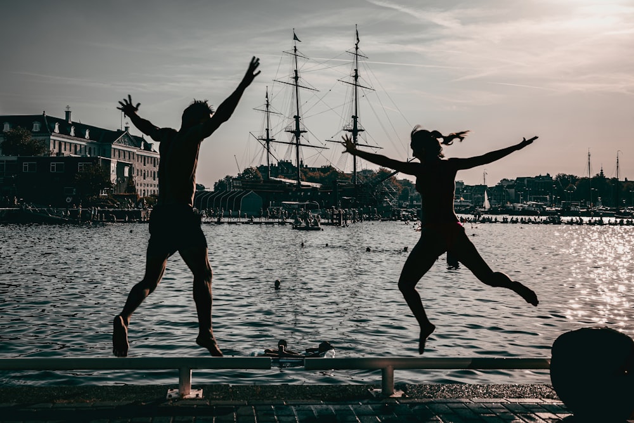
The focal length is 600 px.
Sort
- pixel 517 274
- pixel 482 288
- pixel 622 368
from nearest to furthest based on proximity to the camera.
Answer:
pixel 622 368
pixel 482 288
pixel 517 274

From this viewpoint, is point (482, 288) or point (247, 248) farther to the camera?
point (247, 248)

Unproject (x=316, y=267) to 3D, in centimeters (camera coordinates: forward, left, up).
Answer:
(3672, 6, -347)

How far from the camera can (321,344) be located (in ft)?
42.3

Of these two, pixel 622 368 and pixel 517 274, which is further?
pixel 517 274

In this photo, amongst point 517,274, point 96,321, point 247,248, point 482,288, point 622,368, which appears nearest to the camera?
point 622,368

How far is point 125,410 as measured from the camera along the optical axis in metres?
5.16

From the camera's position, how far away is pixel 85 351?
1387 cm

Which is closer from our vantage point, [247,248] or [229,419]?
[229,419]

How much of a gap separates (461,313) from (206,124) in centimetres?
1706

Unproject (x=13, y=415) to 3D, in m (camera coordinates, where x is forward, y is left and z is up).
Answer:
(4.94, 2.51, -1.69)

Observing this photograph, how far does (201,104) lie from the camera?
5363 millimetres

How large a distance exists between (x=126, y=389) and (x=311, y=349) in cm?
742

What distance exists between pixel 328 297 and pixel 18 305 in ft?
37.3

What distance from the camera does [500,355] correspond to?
1437cm

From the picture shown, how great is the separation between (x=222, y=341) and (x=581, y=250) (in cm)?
5596

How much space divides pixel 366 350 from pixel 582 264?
120 ft

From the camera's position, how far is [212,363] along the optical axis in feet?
17.1

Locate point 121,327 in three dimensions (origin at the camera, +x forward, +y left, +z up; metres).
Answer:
(4.90, 1.61, -0.95)

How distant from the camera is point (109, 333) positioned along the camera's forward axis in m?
15.8

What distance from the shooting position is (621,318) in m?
20.9

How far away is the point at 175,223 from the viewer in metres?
5.07

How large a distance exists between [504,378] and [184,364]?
8574 millimetres
